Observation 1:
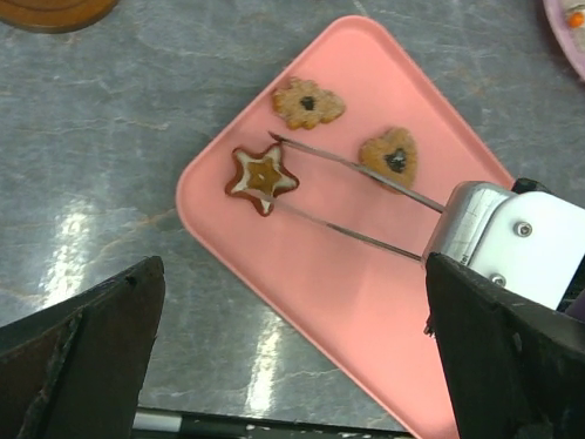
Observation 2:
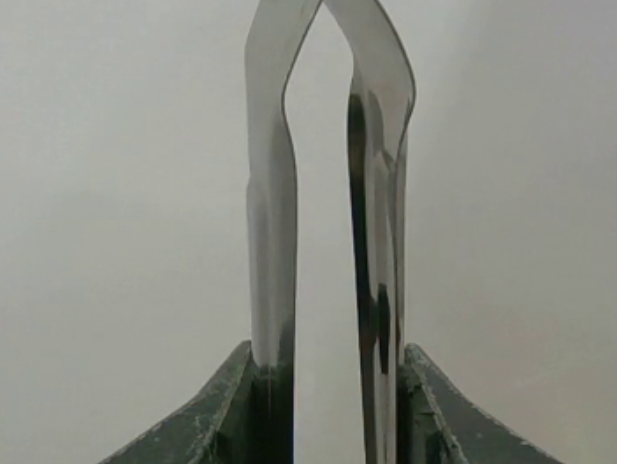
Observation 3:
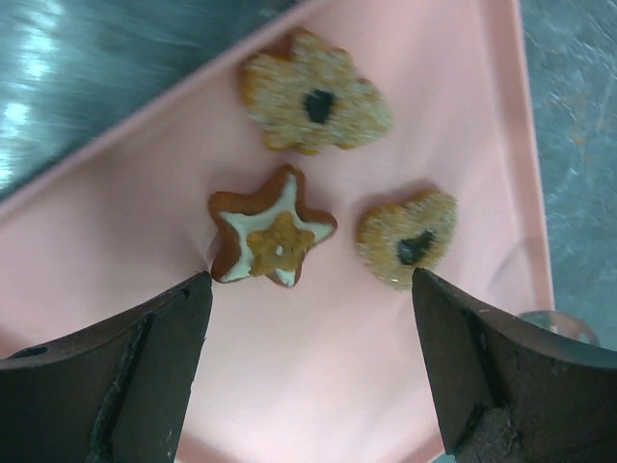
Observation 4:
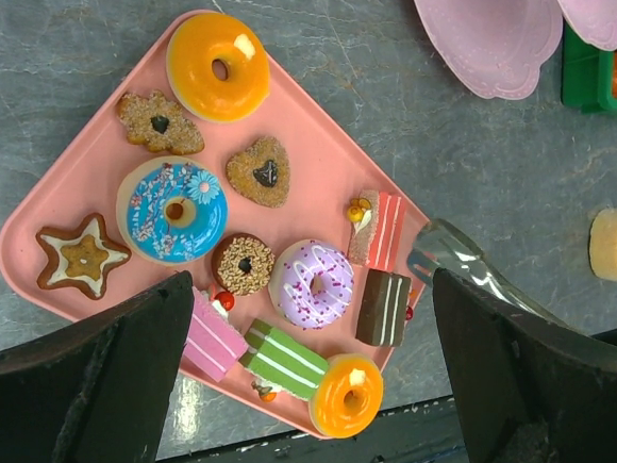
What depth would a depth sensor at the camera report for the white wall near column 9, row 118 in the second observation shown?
49.1 centimeters.
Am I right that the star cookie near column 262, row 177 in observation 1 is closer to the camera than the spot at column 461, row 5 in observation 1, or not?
Yes.
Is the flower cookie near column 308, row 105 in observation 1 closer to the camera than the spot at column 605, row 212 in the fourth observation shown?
Yes.
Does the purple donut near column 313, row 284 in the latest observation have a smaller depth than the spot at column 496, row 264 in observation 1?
No.
